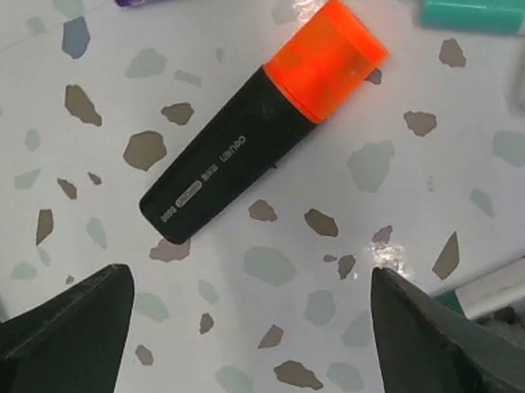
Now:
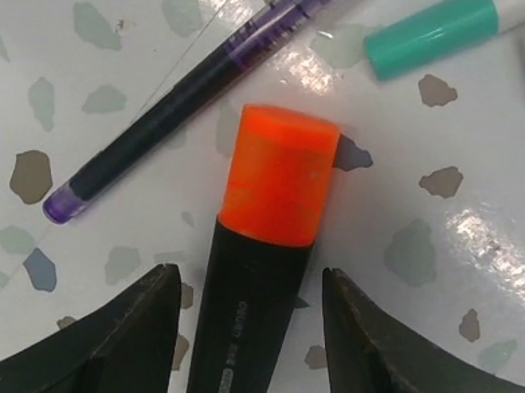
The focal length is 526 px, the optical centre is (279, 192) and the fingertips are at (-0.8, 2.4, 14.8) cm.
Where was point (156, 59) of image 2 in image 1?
out of view
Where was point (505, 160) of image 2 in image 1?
[471, 128]
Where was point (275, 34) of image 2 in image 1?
out of view
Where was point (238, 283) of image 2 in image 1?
[248, 121]
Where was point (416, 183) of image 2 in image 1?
[402, 113]
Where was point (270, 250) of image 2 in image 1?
[290, 109]
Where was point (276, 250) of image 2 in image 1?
[293, 113]
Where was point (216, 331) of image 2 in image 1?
[207, 150]
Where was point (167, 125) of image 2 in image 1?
out of view
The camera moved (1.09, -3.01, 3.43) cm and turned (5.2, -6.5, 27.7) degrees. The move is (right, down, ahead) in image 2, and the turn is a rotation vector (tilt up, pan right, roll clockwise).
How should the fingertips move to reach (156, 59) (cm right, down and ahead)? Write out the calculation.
In image 1: out of view, so can't triangulate
Estimated depth ~ 14.7 cm
Right of the camera = (x - centre x) * depth / focal length = (156 - 279) * 14.7 / 526 = -3.4 cm
Down from the camera = (y - centre y) * depth / focal length = (59 - 192) * 14.7 / 526 = -3.7 cm
Offset = (right, down, depth) - fingertips = (-3.4, -3.7, 14.7) - (-0.8, 2.4, 14.8) = (-2.6, -6.1, -0.1) cm
Is that point where the fingertips would close? no
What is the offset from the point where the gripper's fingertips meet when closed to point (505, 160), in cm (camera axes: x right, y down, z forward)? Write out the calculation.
In image 1: (471, 128)
Lens distortion: small
Corrected for the turn = (471, 128) rotated by (-5.2, 6.5, -27.7) degrees = (493, 74)
Shift in y = 74 - 160 = -86 px
Pixels from centre = 74 - 192 = -118 px
Depth = (focal length * move down - pixels from centre * move ahead) / shift = (526 * (-3.01) - (-118) * 3.43) / (-86) = (-1583.26 - (-404.74)) / (-86) = -1178.52 / (-86) = 13.7 cm
Right of the camera = (x - centre x) * depth / focal length = (505 - 279) * 13.7 / 526 = 5.9 cm
Down from the camera = (y - centre y) * depth / focal length = (160 - 192) * 13.7 / 526 = -0.8 cm
Offset = (right, down, depth) - fingertips = (5.9, -0.8, 13.7) - (-0.8, 2.4, 14.8) = (6.7, -3.2, -1.1) cm
Is that point where the fingertips would close? no
